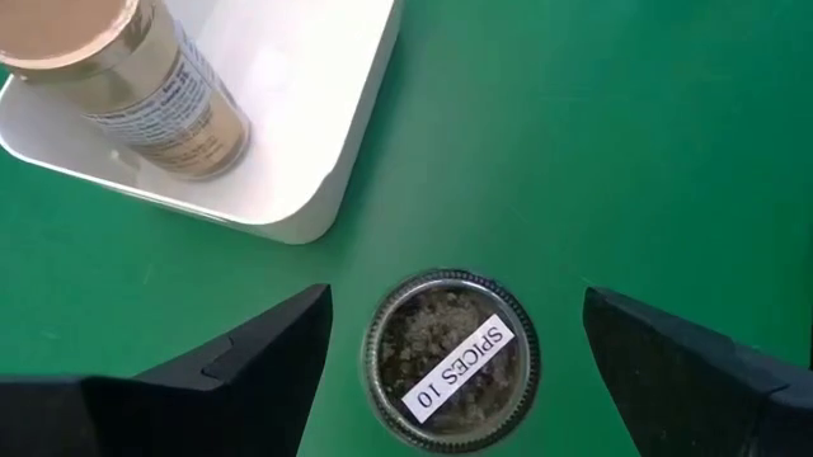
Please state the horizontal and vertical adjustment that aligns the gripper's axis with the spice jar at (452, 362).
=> Move the gripper 0.003 metres right and 0.026 metres down.
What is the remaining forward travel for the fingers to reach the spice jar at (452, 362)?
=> 0.010 metres more.
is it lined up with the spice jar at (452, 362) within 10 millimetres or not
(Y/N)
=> N
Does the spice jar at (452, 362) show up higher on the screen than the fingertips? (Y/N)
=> N.
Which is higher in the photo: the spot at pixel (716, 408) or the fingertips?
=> The fingertips are higher in the photo.
